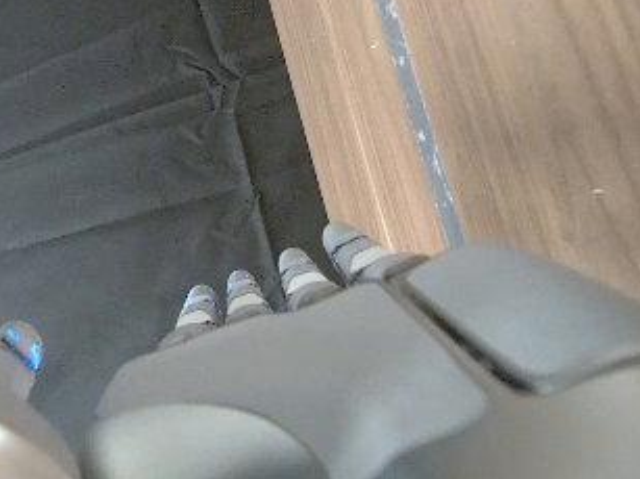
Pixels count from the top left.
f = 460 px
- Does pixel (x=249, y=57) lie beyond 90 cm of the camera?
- No.
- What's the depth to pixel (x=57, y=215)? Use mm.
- Around 458 mm.
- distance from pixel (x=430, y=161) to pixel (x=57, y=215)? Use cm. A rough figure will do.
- Around 39 cm.
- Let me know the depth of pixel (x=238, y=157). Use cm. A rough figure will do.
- Around 50 cm.
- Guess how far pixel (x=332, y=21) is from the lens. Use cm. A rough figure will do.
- Around 34 cm.
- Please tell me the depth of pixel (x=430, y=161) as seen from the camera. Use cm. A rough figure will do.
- Around 26 cm.
